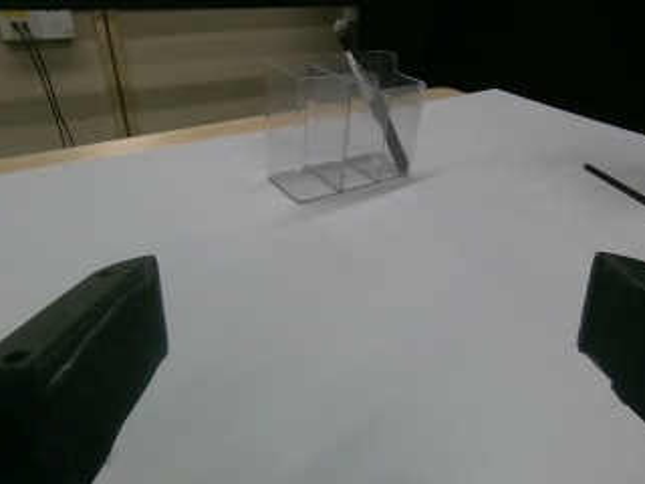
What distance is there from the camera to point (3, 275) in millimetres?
266

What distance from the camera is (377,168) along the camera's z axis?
0.39 meters

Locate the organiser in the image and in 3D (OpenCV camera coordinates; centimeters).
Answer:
[345,122], at (1.8, -9.3, 33.9)

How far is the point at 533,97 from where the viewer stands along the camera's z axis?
1.16 metres

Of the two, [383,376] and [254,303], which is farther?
[254,303]

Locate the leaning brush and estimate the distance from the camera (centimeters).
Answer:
[375, 101], 34.6 centimeters

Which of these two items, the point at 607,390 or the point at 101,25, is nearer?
the point at 607,390

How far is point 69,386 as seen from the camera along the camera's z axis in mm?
62

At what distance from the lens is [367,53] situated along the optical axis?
389mm

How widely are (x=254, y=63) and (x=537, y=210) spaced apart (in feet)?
4.72

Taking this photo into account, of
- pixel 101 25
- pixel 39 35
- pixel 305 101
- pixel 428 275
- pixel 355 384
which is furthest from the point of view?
pixel 101 25

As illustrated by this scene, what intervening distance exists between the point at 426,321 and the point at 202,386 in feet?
0.42

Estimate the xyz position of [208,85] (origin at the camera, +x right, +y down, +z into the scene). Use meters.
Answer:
(-0.399, -0.548, 1.536)

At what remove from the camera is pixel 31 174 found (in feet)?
1.22

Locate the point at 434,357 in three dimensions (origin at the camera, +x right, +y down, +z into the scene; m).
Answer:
(0.059, 0.061, 0.230)

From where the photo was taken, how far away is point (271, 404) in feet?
0.66

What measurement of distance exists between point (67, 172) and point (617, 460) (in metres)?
0.43

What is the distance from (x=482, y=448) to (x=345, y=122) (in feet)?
0.80

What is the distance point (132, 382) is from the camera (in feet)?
0.26
